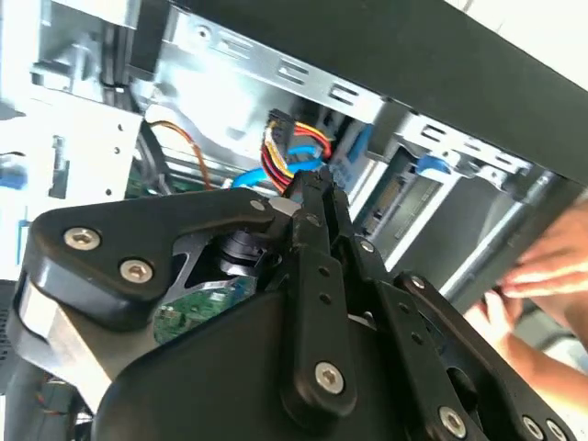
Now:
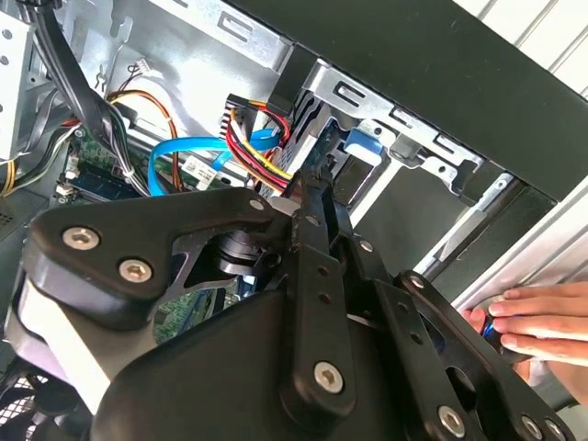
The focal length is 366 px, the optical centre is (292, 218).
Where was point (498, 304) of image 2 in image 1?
hidden
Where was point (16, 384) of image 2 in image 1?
[81, 420]
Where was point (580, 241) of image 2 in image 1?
hidden
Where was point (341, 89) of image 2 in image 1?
[427, 131]
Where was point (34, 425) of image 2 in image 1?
out of view
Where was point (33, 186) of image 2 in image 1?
hidden
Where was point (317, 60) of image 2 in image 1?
[409, 111]
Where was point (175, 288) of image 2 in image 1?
on the gripper
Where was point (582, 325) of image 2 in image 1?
[569, 260]
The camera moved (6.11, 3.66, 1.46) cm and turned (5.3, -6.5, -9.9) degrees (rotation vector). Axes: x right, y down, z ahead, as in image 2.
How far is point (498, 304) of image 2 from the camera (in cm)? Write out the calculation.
In image 1: hidden, so can't triangulate
Depth by eye ≈ 40.2 cm
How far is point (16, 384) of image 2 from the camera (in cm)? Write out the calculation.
In image 1: (81, 420)
Lens distortion: small
Without the rotation = (81, 420) rotated by (-5.3, 6.5, 9.9) degrees = (91, 416)
Shift in x = 91 - 16 = 75 px
Pixels from centre = 91 - 292 = -201 px
Depth = (focal length × move right - pixels from centre × move ahead) / shift = (366 × 6.11 - (-201) × 1.46) / 75 = (2236.26 - (-293.46)) / 75 = 2529.72 / 75 = 33.7 cm
